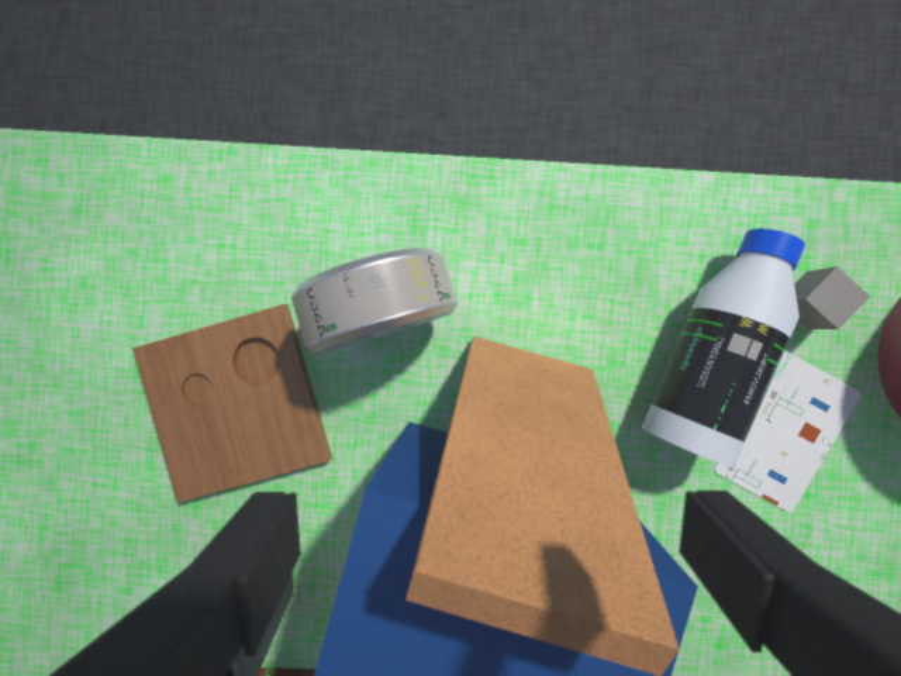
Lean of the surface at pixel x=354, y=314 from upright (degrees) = 84°
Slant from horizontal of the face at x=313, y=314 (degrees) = 37°
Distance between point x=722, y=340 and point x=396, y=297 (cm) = 17.2 cm
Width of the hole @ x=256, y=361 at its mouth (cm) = 3.1 cm
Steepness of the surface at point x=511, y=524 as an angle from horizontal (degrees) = 68°
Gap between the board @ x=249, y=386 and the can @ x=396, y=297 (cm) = 2.9 cm
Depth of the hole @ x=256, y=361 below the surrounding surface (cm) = 0.6 cm
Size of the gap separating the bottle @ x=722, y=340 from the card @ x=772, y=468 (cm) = 1.7 cm
